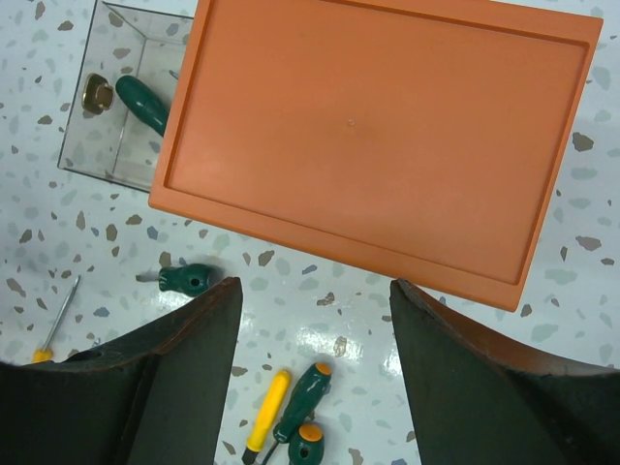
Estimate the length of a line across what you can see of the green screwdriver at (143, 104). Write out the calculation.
Actual size ≈ 3.0 cm
Edges: (133, 114), (155, 93)
Apparent size = √((155 - 133)² + (114 - 93)²) = 30 px
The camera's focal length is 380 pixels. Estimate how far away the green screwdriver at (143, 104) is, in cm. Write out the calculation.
Depth = focal length · actual size / apparent size = 380 · 3.0 / 30 = 38.0 cm
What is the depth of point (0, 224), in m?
0.439
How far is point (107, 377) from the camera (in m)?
0.056
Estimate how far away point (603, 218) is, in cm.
33.1
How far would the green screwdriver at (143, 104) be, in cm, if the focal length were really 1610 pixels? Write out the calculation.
Depth = focal length · actual size / apparent size = 1610 · 3.0 / 30 = 161.0 cm
